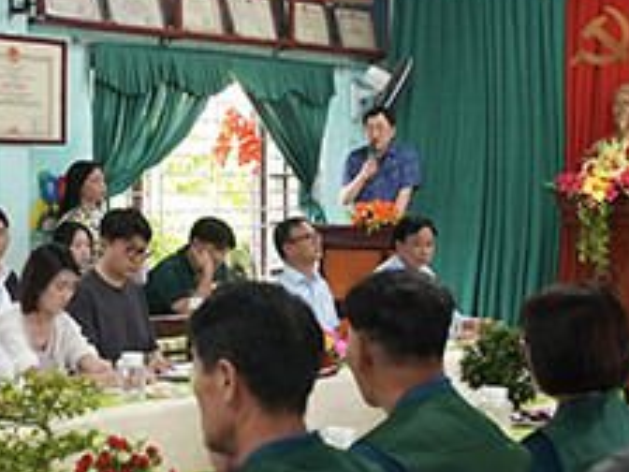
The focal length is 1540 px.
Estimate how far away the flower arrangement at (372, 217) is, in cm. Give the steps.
Opposite edges: (350, 219), (402, 213)
Physical size: about 31.0 cm
Size in the image = sqrt((402 - 350)^2 + (219 - 213)^2) = 52 px
Distance = focal length * physical size / size in the image = 1540 * 31.0 / 52 = 918.1 cm
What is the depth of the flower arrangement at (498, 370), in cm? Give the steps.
Opposite edges: (513, 326), (513, 409)
Physical size: about 28.5 cm
Size in the image = 409 - 326 = 83 px
Distance = focal length * physical size / size in the image = 1540 * 28.5 / 83 = 528.8 cm
